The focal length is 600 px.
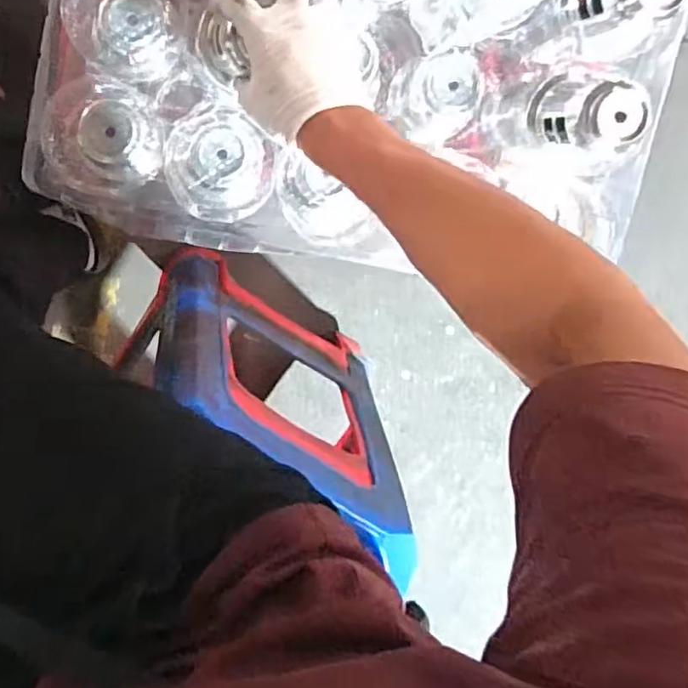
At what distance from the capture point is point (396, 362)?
109.1cm

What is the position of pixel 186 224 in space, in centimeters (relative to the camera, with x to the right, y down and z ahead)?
(-14.5, -10.8, 52.1)

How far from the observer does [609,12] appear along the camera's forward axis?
0.524 m

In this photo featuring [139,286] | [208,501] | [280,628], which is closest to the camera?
[280,628]

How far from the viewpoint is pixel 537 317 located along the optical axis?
1.142ft

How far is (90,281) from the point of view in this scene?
925 millimetres

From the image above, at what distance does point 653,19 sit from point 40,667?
683mm

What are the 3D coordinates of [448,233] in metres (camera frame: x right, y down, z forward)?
(0.060, -0.069, 0.375)

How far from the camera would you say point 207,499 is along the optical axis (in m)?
0.439

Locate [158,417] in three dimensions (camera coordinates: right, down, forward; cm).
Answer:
(-14.1, 5.3, 44.7)

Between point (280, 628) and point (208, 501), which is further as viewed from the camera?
point (208, 501)

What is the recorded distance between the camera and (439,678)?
0.217 metres

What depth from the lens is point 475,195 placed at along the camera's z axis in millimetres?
360

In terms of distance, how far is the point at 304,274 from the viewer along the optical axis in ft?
3.342

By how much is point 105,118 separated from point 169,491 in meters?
0.332

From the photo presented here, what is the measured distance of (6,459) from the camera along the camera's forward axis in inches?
17.32

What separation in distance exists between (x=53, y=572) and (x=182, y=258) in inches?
21.54

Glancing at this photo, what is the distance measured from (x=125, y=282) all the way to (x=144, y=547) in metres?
0.615

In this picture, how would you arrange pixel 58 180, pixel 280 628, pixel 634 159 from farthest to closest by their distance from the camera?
pixel 634 159 > pixel 58 180 > pixel 280 628

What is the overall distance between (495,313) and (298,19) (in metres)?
0.249

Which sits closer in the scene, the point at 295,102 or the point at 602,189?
the point at 295,102

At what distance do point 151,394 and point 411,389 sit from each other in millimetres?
697

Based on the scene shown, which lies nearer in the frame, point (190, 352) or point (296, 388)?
point (190, 352)
